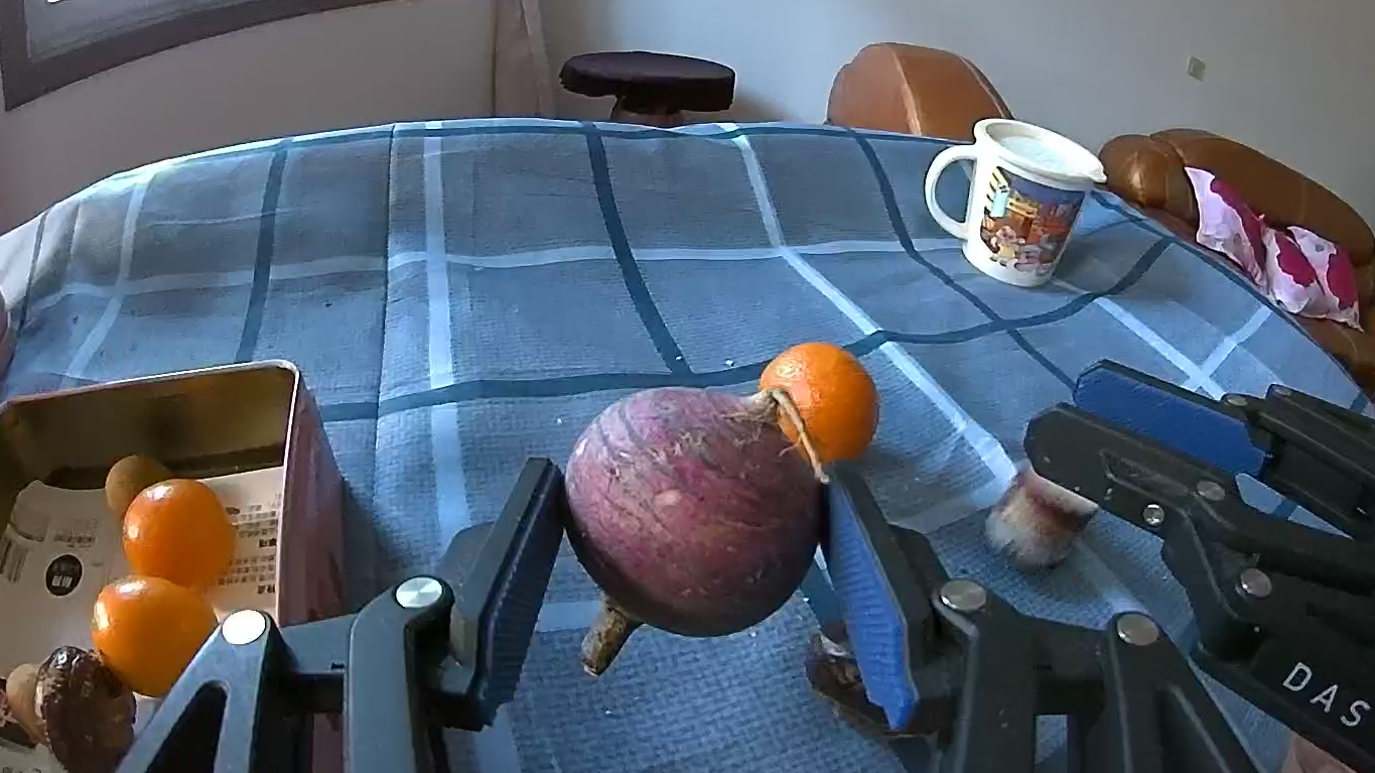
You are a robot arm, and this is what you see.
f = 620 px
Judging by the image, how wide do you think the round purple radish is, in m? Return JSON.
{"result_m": 0.045}
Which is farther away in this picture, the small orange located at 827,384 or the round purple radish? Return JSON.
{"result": "small orange"}
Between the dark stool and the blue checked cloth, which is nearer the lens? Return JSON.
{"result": "blue checked cloth"}
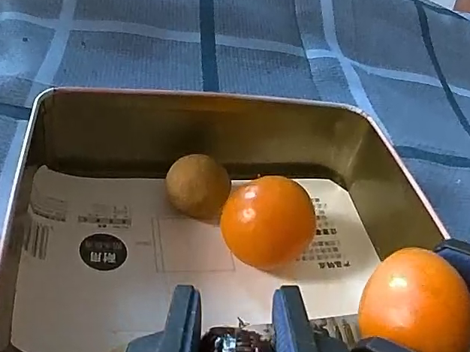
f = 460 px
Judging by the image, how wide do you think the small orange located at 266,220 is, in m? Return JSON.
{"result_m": 0.038}
